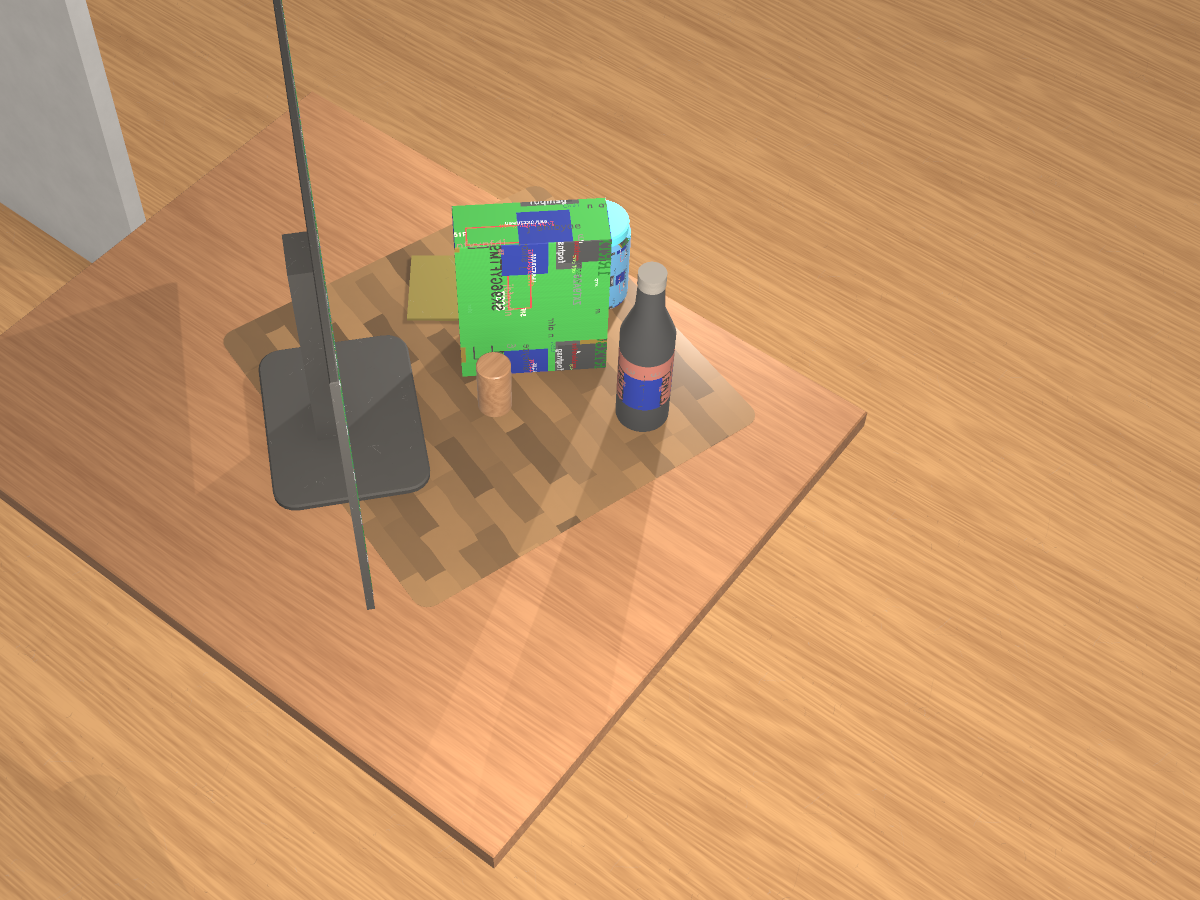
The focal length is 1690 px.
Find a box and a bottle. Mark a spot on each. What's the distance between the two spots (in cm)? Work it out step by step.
Box: at (533, 283), depth ≈ 180.6 cm
Bottle: at (646, 354), depth ≈ 177.3 cm
Gap across the image ≈ 14.3 cm
Depth gap = 180.6 - 177.3 = 3.3 cm
Total distance = √(gap across the image² + depth gap²) = √(14.3² + 3.3²) = 14.7 cm
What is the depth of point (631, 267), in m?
3.072
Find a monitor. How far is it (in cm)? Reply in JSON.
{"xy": [364, 382], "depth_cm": 190.2}
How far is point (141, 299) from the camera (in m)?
1.978
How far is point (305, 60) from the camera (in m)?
3.374
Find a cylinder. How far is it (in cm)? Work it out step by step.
Pixel: (494, 384)
Opposite edges: (492, 352), (495, 416)
Apparent size = √((495 - 492)² + (416 - 352)²) = 64 px
Physical size ≈ 7.5 cm
Distance = focal length × physical size / apparent size = 1690 × 7.5 / 64 = 198.0 cm
